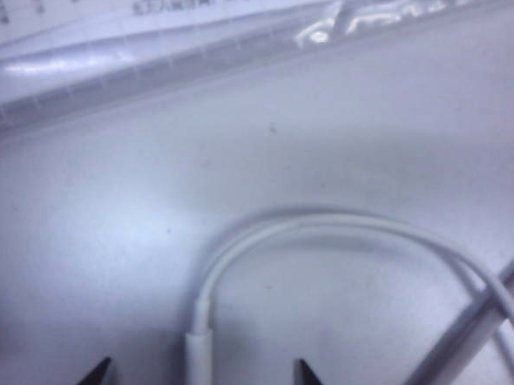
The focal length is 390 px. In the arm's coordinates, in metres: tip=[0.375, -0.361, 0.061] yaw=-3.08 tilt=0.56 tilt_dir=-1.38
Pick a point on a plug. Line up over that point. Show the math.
Plug: pixel (198, 367)
Going straight down, the gripper lands at: (218, 334)
Offset right in the picture ≈ -0.005 m
Offset up in the picture ≈ -0.010 m
Picture right, in the arm's axes = (cos(yaw), sin(yaw)) = (cos(-3.08), sin(-3.08)) = (-0.998, -0.062)
Picture up, in the arm's axes = (-sin(yaw), cos(yaw)) = (0.062, -0.998)
Move = offset right · picture right + offset up · picture up = -0.005 · (-0.998, -0.062) + (-0.010) · (0.062, -0.998) = (0.004, 0.010) m
Goal = tip + move = (0.375, -0.361) + (0.004, 0.010) = (0.379, -0.351) m
Distance to move = √(0.004² + 0.010²) = 0.011 m
Already lined up (within 0.02 m)? 0.011 < 0.02, so yes
